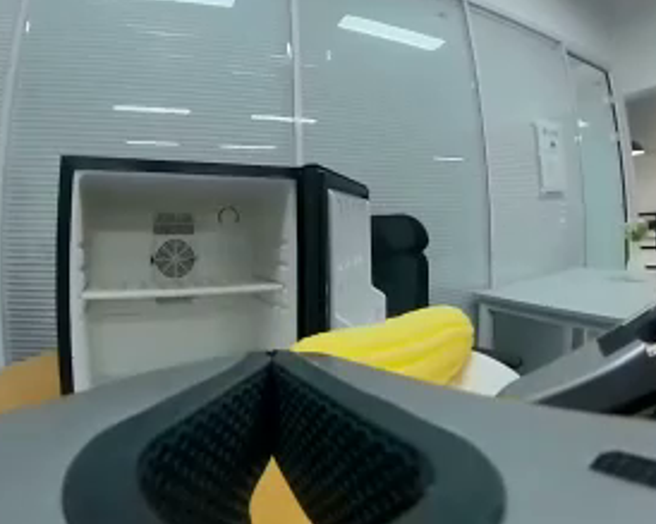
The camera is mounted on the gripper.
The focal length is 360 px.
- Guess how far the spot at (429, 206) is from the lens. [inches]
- It's about 65.4 in away.
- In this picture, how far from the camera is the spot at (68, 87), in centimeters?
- The camera is 92.1 cm from the spot at (68, 87).
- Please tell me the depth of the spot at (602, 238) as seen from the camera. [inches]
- That's 100.2 in.
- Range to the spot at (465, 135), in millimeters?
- It's roughly 1751 mm from the lens.
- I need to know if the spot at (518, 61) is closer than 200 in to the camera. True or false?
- True.
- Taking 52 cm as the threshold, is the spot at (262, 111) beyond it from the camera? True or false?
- True.
